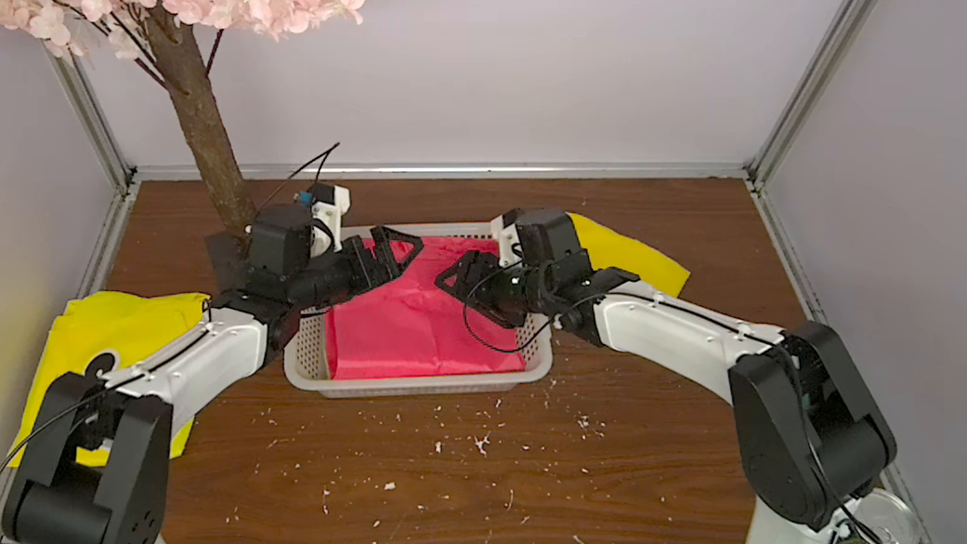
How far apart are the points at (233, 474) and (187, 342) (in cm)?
37.8
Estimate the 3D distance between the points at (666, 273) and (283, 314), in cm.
67.3
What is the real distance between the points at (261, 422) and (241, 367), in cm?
33.7
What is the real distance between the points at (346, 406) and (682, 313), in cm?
49.7
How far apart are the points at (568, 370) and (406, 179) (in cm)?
45.3
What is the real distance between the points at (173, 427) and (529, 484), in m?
0.54
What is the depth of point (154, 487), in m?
0.49
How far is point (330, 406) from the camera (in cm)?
94.0
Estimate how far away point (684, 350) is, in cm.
58.7
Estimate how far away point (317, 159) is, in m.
0.71
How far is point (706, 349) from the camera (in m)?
0.56
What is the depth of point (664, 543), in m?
0.83
